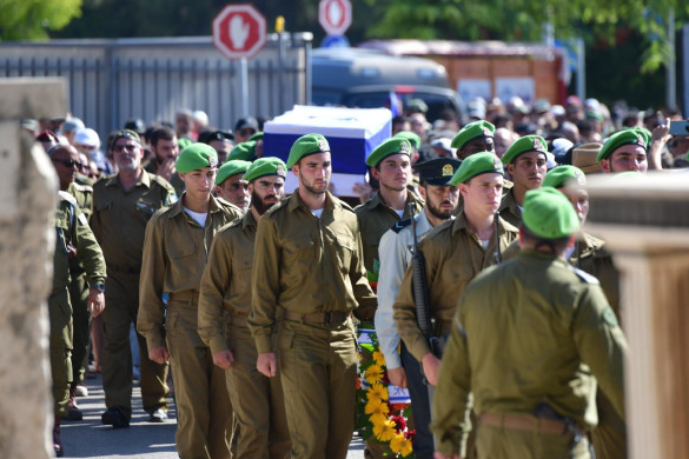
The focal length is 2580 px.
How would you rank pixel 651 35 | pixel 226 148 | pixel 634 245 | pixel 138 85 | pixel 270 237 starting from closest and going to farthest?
pixel 634 245 < pixel 270 237 < pixel 226 148 < pixel 138 85 < pixel 651 35

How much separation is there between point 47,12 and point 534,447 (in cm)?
4189

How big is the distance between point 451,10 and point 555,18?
2975 millimetres

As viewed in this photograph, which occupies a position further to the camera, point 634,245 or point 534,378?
point 534,378

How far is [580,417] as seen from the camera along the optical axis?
34.5 feet

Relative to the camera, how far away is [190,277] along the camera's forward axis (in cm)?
1683

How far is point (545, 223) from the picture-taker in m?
10.4

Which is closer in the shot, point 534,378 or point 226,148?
point 534,378

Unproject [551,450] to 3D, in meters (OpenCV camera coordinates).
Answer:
(0.83, 0.89, 10.34)

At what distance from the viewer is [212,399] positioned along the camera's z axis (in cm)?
1643

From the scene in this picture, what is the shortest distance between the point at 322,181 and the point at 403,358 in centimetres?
144

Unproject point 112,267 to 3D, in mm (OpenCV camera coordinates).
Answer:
(-1875, 309, 20829)

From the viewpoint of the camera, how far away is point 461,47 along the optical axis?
60.9 metres

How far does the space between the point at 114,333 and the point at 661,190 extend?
1324cm

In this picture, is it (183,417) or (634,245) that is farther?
(183,417)

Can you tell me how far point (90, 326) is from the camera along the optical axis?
21.7 metres

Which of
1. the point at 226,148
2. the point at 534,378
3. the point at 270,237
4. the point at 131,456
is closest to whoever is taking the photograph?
the point at 534,378

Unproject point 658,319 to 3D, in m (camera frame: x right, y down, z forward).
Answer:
(0.98, 0.28, 8.05)

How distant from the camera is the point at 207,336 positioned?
1546 centimetres

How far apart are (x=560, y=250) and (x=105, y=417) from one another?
1025 cm

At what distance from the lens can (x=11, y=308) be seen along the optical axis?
368 inches

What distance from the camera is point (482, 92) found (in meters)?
62.0

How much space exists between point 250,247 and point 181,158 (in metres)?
1.41
